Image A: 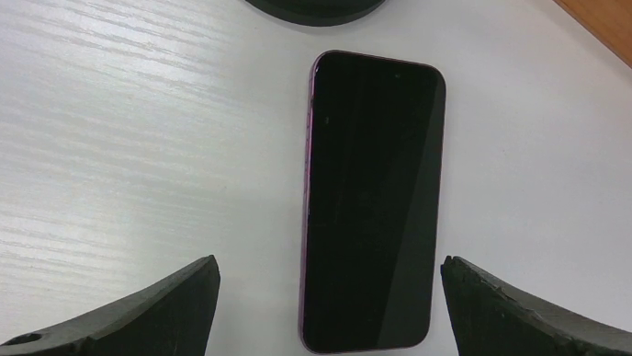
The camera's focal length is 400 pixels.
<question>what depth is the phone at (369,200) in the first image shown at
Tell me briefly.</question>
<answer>It's about 0.198 metres away.</answer>
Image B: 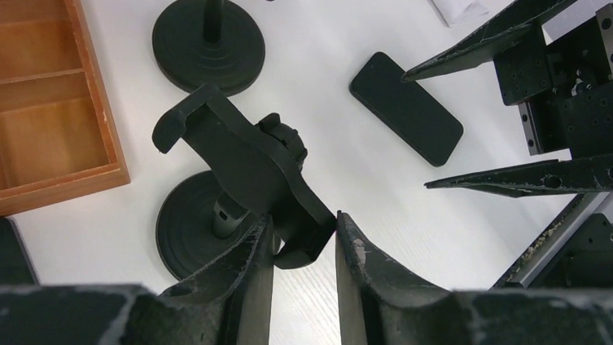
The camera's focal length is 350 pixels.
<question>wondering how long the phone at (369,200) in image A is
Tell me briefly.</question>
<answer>close to 0.146 metres</answer>
